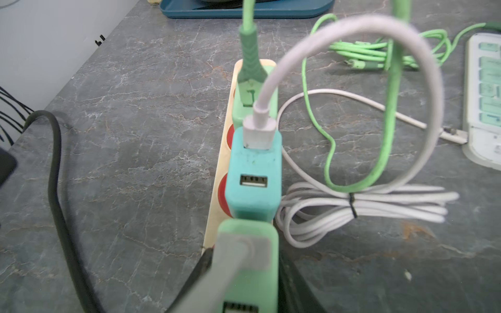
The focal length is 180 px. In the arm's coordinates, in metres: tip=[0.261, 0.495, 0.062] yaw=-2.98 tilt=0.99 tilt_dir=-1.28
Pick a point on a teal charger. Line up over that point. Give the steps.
Teal charger: pixel (254, 195)
Where the gripper would land: (257, 258)
Offset right in the image: about 0.009 m
Offset up in the image: about 0.020 m
Image right, in the arm's axes = (cos(yaw), sin(yaw)) = (cos(-2.98), sin(-2.98)) = (-0.987, -0.161)
Image up, in the arm's axes = (-sin(yaw), cos(yaw)) = (0.161, -0.987)
Move = offset right * image right + offset up * image up = 0.009 * (-0.987, -0.161) + 0.020 * (0.161, -0.987) = (-0.006, -0.021) m
Target = tip + move = (0.261, 0.495) + (-0.006, -0.021) = (0.255, 0.474) m
Length of the move = sqrt((-0.006)^2 + (-0.021)^2) = 0.022 m
Lined up before moving (within 0.02 m)? 0.022 >= 0.02, so no
